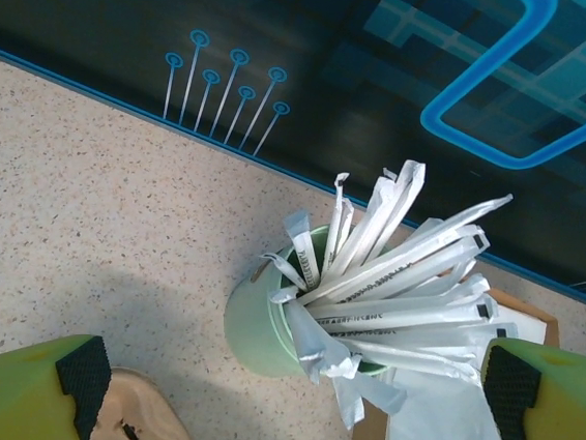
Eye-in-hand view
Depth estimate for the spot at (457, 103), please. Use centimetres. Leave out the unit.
34.3
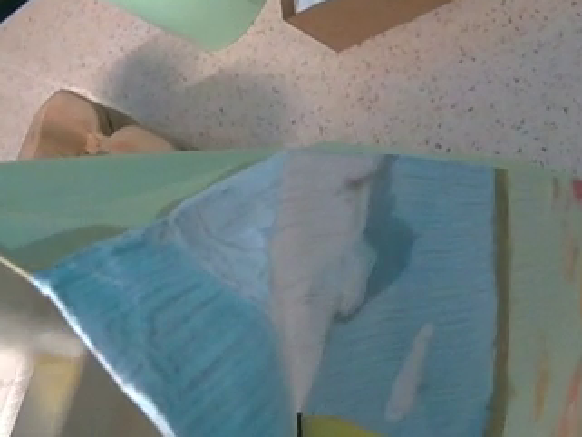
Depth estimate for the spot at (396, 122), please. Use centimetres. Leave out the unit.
44.7
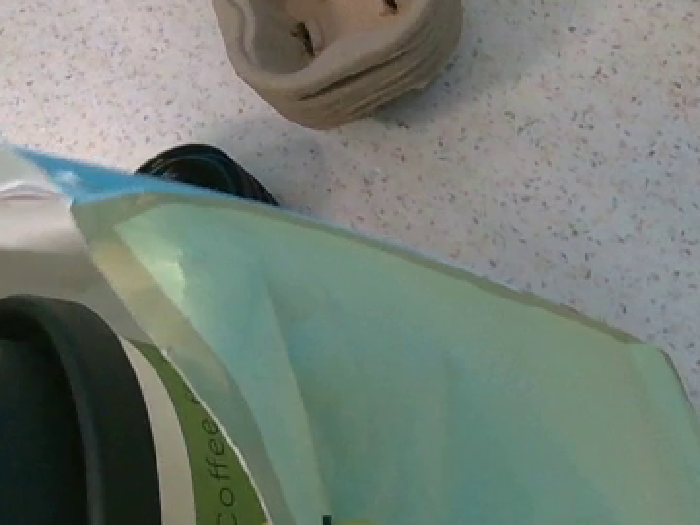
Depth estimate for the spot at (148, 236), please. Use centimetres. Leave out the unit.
9.2
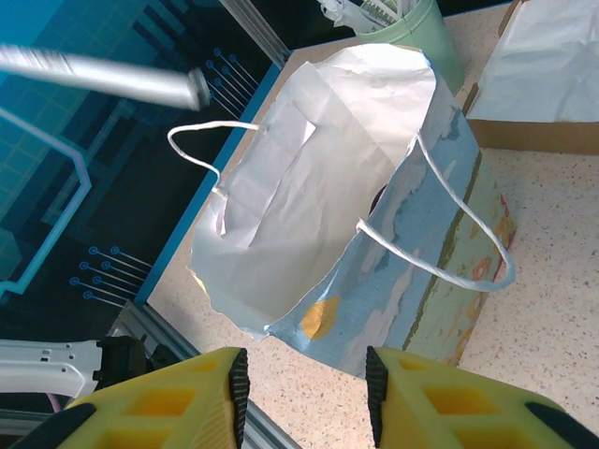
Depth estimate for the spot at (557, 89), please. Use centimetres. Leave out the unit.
39.7
